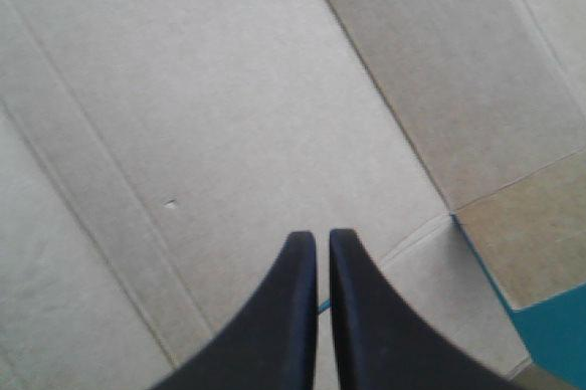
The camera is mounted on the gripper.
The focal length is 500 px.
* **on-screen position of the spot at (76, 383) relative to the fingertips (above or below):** Below.
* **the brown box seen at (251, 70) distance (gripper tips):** 7 in.
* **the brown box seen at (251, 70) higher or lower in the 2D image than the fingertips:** Higher.
